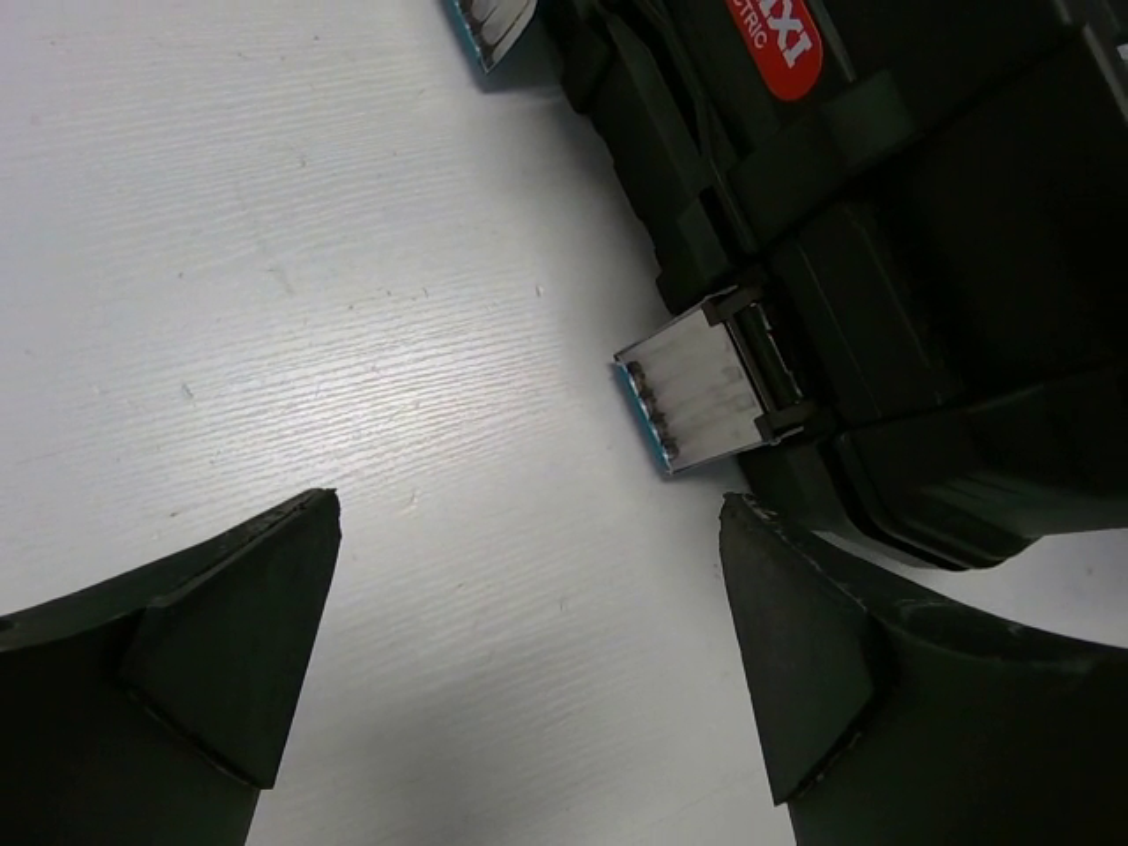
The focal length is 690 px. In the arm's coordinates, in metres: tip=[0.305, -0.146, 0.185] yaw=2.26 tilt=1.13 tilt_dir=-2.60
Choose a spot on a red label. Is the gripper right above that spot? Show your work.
Red label: pixel (781, 51)
Where the gripper would land: (428, 546)
Error right in the image ≈ 0.088 m
Error up in the image ≈ 0.153 m
Image right, in the arm's axes = (cos(yaw), sin(yaw)) = (cos(2.26), sin(2.26)) = (-0.636, 0.772)
Image up, in the arm's axes = (-sin(yaw), cos(yaw)) = (-0.772, -0.636)
Move = error right * image right + error up * image up = 0.088 * (-0.636, 0.772) + 0.153 * (-0.772, -0.636) = (-0.174, -0.029) m
Target = tip + move = (0.305, -0.146) + (-0.174, -0.029) = (0.131, -0.175) m
Length of the move = sqrt((-0.174)^2 + (-0.029)^2) = 0.176 m
Lined up (within 0.02 m)? 0.176 >= 0.02, so no
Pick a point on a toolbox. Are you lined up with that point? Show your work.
Toolbox: pixel (875, 185)
Where the gripper would land: (428, 546)
Error right in the image ≈ 0.115 m
Error up in the image ≈ 0.107 m
Image right, in the arm's axes = (cos(yaw), sin(yaw)) = (cos(2.26), sin(2.26)) = (-0.636, 0.772)
Image up, in the arm's axes = (-sin(yaw), cos(yaw)) = (-0.772, -0.636)
Move = error right * image right + error up * image up = 0.115 * (-0.636, 0.772) + 0.107 * (-0.772, -0.636) = (-0.156, 0.021) m
Target = tip + move = (0.305, -0.146) + (-0.156, 0.021) = (0.149, -0.125) m
Length of the move = sqrt((-0.156)^2 + 0.021^2) = 0.157 m
Lined up (within 0.02 m)? 0.157 >= 0.02, so no
